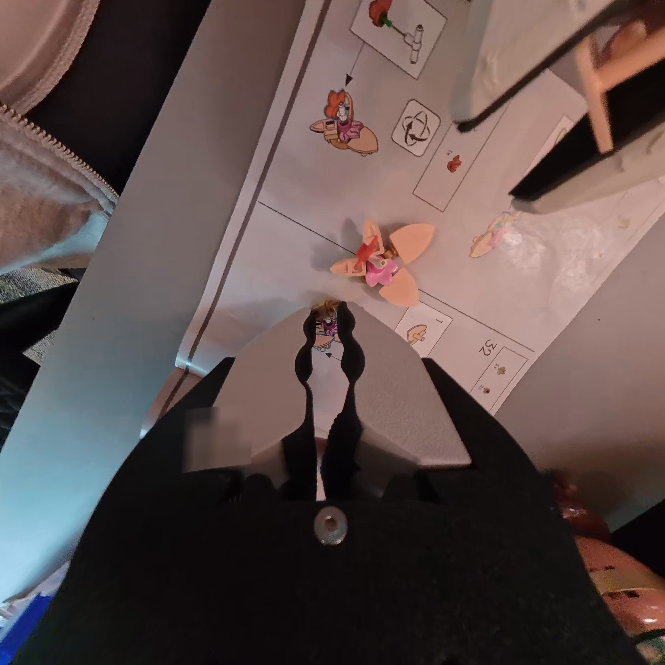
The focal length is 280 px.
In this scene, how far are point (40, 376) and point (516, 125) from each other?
0.271 meters

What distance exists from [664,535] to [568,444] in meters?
0.090

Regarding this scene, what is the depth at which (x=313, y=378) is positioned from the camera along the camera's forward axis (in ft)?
0.520

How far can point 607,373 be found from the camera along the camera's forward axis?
15.9 cm

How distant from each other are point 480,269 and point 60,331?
221mm

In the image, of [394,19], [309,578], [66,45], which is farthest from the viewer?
[66,45]

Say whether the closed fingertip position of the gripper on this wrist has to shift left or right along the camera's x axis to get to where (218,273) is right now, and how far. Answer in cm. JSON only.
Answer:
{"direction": "left", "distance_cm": 5.5}

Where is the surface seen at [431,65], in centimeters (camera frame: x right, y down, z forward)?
(4.0, -10.7, 11.2)

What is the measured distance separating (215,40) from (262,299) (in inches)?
4.09

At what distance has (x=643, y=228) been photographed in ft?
0.435

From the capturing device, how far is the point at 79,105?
0.154m

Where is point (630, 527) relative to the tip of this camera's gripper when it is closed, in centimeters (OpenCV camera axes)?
(21.0, 14.7, 5.2)

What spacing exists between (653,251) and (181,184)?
0.743 feet

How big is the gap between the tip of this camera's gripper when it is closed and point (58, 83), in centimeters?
18.3

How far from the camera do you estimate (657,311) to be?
146mm

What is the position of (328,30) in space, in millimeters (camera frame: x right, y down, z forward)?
(-1, -117, 108)

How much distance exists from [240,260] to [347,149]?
70 millimetres

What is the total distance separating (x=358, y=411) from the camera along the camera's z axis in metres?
0.075

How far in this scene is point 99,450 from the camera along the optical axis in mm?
175

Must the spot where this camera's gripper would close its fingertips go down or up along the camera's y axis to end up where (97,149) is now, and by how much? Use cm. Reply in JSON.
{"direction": "up", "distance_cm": 10.2}

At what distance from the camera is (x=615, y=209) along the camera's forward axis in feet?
0.426

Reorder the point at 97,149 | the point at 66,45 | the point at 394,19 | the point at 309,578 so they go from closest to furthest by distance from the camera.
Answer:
the point at 309,578
the point at 394,19
the point at 66,45
the point at 97,149

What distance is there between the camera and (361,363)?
93 millimetres

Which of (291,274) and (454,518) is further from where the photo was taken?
(291,274)

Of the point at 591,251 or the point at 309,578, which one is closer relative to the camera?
the point at 309,578

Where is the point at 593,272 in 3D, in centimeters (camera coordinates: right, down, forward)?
(13.0, -3.0, 14.0)
